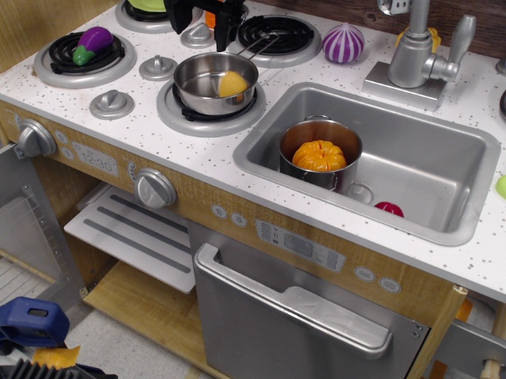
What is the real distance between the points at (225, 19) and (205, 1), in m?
0.033
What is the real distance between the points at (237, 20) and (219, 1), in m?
0.029
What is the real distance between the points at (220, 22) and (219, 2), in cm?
2.2
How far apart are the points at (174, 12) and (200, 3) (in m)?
0.034
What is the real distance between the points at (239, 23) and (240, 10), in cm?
1.3
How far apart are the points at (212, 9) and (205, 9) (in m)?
0.010
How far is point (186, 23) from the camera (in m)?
0.530
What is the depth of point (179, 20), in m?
0.516
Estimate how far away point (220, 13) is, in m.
0.468
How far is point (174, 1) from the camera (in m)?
0.493
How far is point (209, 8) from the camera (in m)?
0.483
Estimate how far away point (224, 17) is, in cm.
46.8
